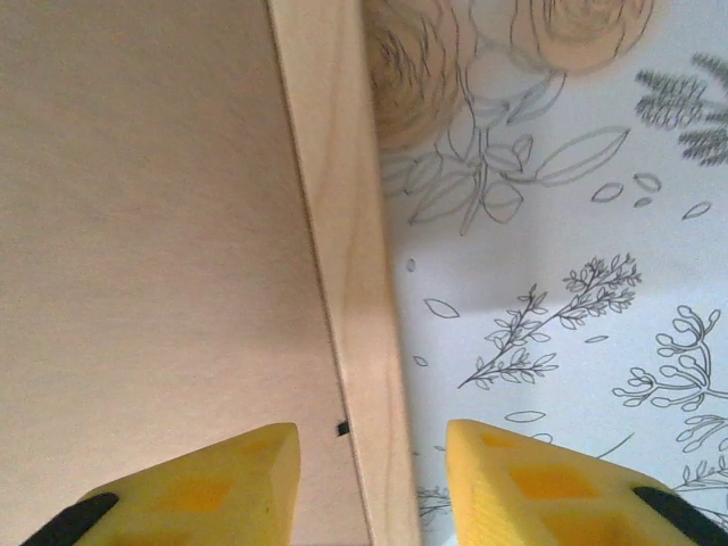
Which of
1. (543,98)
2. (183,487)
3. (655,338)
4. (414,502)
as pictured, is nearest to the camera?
(183,487)

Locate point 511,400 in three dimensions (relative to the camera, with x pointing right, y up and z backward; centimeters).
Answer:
(4.2, -3.7, -12.9)

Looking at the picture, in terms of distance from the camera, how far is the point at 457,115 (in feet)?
0.311

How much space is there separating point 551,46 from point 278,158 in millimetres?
62

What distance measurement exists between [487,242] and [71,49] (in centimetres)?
10.0

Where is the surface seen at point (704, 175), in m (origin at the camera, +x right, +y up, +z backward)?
(0.075, 0.022, -0.098)

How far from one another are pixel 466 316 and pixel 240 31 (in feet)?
0.278

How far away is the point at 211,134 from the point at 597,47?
83 millimetres

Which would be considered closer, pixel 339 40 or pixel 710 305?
pixel 339 40

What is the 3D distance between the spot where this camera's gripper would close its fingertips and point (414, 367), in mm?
35

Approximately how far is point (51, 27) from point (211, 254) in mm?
56

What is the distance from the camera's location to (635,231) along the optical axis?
0.342ft

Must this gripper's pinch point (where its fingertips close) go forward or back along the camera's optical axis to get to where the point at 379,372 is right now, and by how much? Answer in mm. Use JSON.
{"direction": "forward", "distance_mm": 22}

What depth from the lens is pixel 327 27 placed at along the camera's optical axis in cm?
8.4

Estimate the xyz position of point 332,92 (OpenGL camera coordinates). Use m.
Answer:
(-0.007, 0.036, -0.088)

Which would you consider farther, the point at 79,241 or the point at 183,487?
the point at 79,241

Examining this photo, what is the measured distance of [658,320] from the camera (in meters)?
0.114

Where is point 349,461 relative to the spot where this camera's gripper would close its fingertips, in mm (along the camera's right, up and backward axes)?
(-7, -25, -48)

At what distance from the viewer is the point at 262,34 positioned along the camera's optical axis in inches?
3.59

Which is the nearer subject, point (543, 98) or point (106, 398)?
point (543, 98)

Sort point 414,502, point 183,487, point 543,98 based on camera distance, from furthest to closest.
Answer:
point 414,502 → point 543,98 → point 183,487

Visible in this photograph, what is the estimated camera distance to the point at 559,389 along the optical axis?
0.413ft

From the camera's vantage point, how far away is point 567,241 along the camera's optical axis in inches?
4.18

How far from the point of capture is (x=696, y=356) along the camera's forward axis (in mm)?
119

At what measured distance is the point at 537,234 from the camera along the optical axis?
0.106m

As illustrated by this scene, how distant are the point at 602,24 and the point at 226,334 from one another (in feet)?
0.368

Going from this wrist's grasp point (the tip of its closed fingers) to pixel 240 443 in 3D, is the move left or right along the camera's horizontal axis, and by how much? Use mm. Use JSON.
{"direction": "left", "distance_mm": 24}
